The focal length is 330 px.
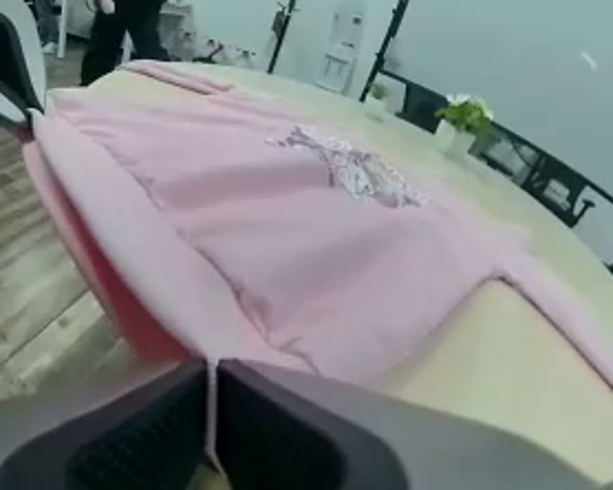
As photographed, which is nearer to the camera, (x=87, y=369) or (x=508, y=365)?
(x=508, y=365)

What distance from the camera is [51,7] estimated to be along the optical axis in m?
2.506

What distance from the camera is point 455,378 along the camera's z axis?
0.210m

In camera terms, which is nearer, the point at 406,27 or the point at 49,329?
the point at 49,329

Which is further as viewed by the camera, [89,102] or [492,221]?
[492,221]

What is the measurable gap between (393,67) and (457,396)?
4.740 ft

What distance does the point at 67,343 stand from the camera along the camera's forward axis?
768 millimetres

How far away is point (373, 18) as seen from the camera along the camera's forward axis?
2681mm

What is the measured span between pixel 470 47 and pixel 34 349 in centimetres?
178.4

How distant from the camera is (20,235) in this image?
919 millimetres

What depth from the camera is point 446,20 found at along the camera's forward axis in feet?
3.771

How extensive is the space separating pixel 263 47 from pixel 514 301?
333.7 centimetres

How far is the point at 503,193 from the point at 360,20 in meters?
2.714

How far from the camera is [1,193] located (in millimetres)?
991

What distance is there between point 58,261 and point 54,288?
0.397 feet

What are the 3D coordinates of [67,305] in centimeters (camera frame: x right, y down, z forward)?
(-71.3, 21.0, 84.5)

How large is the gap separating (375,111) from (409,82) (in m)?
0.699

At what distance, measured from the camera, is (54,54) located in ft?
8.181

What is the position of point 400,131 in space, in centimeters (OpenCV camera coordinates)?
(23.6, -26.9, 79.8)

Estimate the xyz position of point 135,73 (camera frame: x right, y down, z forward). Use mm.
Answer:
(-268, -279, 445)

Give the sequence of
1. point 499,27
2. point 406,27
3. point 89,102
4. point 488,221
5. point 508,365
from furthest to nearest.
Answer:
point 406,27 → point 499,27 → point 488,221 → point 89,102 → point 508,365

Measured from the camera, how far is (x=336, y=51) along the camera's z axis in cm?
283.1

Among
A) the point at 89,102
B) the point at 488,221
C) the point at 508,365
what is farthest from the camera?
the point at 488,221
